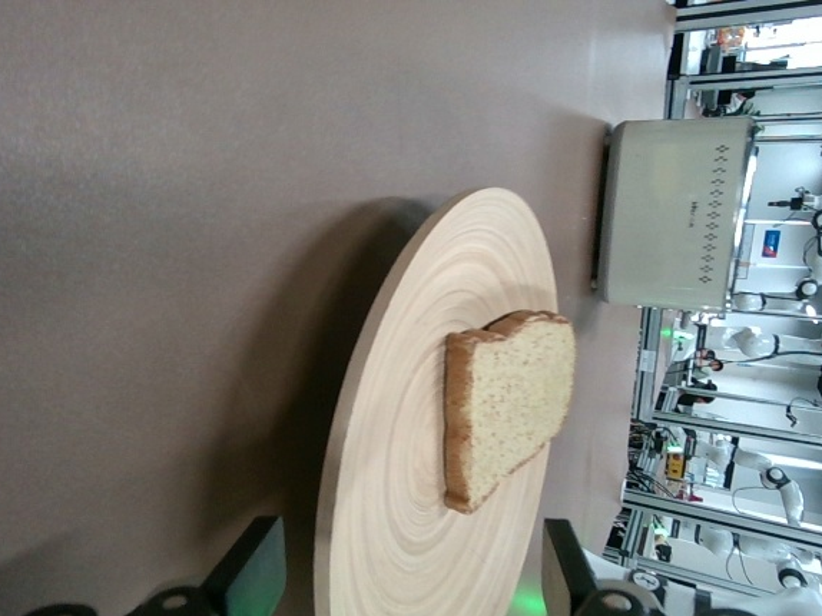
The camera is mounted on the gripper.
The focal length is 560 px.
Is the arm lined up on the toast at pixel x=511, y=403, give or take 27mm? No.
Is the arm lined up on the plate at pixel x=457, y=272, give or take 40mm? No.
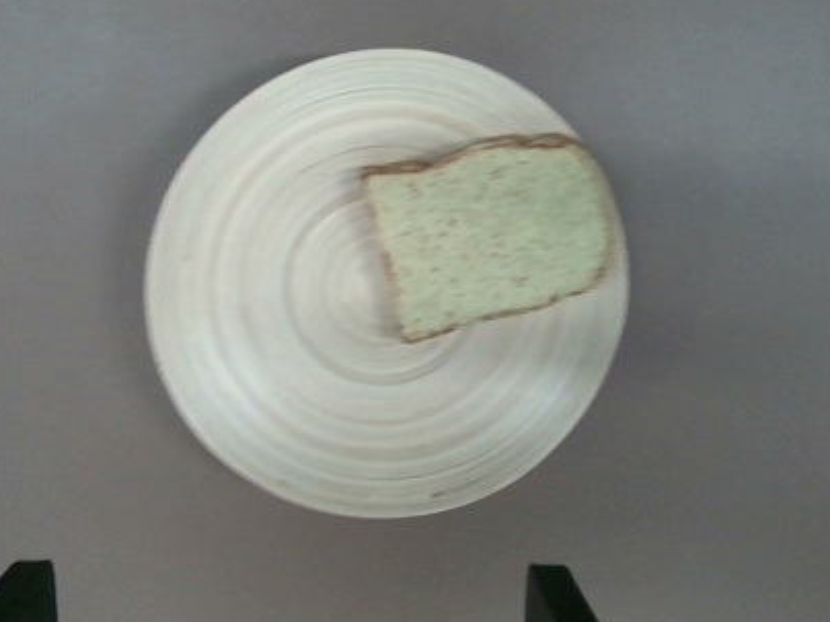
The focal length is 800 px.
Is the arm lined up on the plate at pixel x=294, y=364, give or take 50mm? Yes.
